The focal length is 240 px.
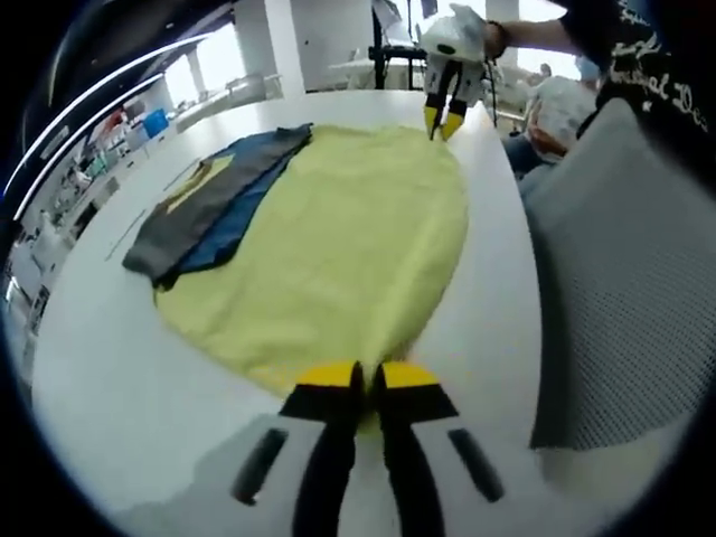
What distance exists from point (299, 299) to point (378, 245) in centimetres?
7.2

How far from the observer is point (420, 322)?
141 millimetres

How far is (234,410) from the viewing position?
0.111 metres

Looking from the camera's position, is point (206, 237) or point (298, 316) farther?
point (206, 237)

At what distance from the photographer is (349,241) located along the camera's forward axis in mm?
187

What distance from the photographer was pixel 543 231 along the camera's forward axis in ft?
0.583

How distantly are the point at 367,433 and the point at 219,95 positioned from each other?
3542 mm

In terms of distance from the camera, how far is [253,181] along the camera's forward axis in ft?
0.848

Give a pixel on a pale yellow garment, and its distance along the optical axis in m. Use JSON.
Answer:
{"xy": [336, 246], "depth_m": 0.184}

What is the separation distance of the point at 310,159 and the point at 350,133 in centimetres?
8.5

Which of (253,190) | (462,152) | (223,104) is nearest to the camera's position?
(253,190)

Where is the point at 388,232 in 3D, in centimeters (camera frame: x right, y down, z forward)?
(1.8, -2.6, 19.0)

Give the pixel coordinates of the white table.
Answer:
(101, 369)

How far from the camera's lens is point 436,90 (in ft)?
0.813

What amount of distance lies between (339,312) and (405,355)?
0.049 m

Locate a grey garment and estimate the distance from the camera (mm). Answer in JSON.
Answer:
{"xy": [207, 201], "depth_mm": 245}

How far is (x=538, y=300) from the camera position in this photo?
14.2cm

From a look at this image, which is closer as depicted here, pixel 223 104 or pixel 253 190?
pixel 253 190

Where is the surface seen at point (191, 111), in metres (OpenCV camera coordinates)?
(-2.142, -1.886, 1.838)

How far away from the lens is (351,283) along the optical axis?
16.2cm
